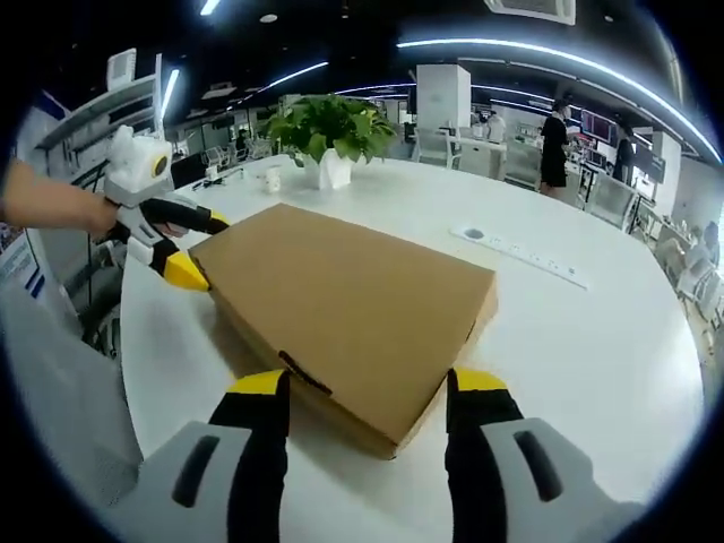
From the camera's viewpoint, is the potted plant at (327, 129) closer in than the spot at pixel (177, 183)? yes
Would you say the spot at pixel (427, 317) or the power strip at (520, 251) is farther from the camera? the power strip at (520, 251)
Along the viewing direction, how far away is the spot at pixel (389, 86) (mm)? 4671 millimetres
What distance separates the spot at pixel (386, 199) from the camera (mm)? 591 millimetres
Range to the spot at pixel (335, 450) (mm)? 145 millimetres
